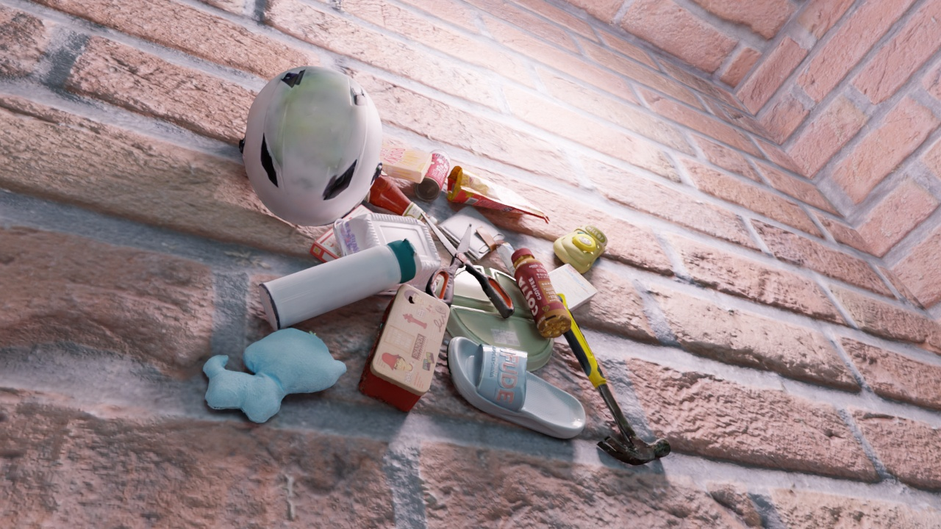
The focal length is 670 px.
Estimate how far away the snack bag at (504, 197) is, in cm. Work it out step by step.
Edge pixels: (448, 175), (548, 222)
True size ≈ 22.6 cm
Apparent size = sqrt((548 - 448)^2 + (222 - 175)^2) = 110 px
Distance from the camera = focal length * true size / apparent size = 670 * 22.6 / 110 = 137.7 cm
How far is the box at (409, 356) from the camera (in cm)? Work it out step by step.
Edge pixels: (428, 294), (386, 403)
True size ≈ 16.4 cm
Apparent size = sqrt((428 - 386)^2 + (403 - 294)^2) = 117 px
Distance from the camera = focal length * true size / apparent size = 670 * 16.4 / 117 = 93.9 cm
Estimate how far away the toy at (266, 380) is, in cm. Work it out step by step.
Edge pixels: (206, 402), (329, 352)
True size ≈ 16.4 cm
Apparent size = sqrt((329 - 206)^2 + (402 - 352)^2) = 133 px
Distance from the camera = focal length * true size / apparent size = 670 * 16.4 / 133 = 82.6 cm
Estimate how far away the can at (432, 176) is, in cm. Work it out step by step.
Edge pixels: (445, 153), (422, 200)
True size ≈ 10.4 cm
Apparent size = sqrt((445 - 422)^2 + (200 - 153)^2) = 52 px
Distance from the camera = focal length * true size / apparent size = 670 * 10.4 / 52 = 134.0 cm
